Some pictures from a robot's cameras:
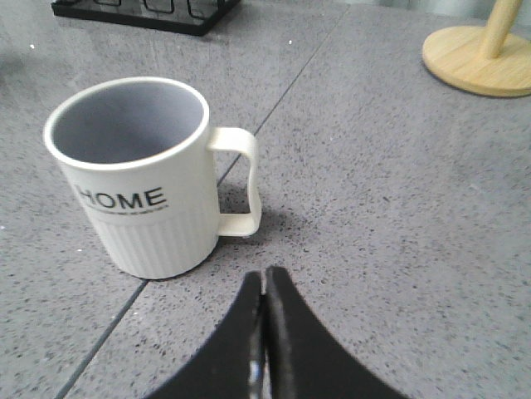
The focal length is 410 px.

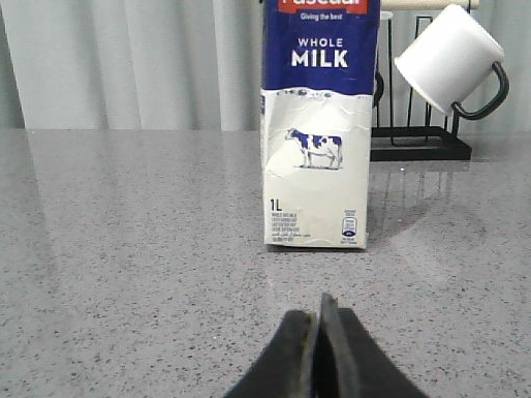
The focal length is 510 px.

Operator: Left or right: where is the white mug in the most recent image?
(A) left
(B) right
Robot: (B) right
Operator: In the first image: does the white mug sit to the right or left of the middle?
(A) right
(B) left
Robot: (B) left
